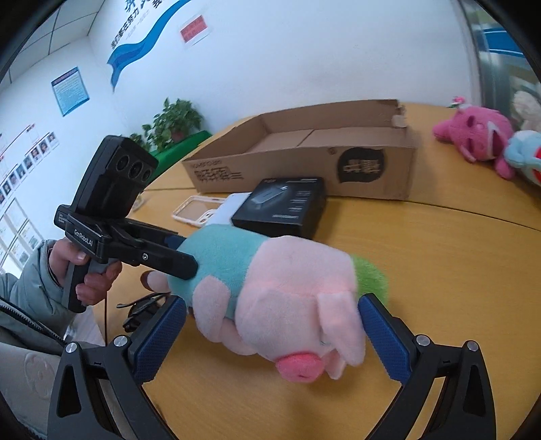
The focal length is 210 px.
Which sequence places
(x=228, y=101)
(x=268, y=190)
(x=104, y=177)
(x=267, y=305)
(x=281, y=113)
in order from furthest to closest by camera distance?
(x=228, y=101) → (x=281, y=113) → (x=268, y=190) → (x=104, y=177) → (x=267, y=305)

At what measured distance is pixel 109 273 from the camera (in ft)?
0.541

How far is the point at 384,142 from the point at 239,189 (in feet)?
1.114

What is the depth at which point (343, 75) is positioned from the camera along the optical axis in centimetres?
71.4

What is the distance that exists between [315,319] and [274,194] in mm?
208

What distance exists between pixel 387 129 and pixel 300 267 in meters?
0.529

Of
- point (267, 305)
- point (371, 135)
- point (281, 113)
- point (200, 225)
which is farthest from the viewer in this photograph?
point (281, 113)

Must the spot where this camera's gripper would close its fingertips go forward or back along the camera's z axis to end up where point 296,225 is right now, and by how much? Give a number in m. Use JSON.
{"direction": "forward", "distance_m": 0.103}

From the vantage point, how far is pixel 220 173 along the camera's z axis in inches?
15.84

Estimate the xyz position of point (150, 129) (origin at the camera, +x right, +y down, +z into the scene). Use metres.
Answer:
(-0.927, -0.808, 1.260)

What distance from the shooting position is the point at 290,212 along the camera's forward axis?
248 millimetres

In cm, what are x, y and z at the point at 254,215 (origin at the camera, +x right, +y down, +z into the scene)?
(-2.2, -2.4, 26.9)

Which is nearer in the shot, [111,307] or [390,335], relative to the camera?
[390,335]

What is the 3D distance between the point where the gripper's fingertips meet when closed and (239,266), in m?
0.027

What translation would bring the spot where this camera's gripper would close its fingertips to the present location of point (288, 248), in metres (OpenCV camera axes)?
(0.010, -0.028, 0.005)

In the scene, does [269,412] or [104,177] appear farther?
[104,177]

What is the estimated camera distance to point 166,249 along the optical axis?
0.145m

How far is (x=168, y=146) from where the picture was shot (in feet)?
4.441

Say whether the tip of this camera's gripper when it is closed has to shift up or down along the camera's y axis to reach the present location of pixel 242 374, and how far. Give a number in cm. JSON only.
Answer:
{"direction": "down", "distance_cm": 9.1}

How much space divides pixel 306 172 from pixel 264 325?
25.0cm

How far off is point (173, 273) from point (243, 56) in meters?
1.220

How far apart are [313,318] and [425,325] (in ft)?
0.394

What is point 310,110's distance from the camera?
1.743ft

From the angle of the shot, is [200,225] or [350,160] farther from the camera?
[200,225]

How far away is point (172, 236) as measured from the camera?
0.701 ft

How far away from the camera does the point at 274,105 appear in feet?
3.306

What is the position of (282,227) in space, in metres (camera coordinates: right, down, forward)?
(0.013, -0.008, 0.244)
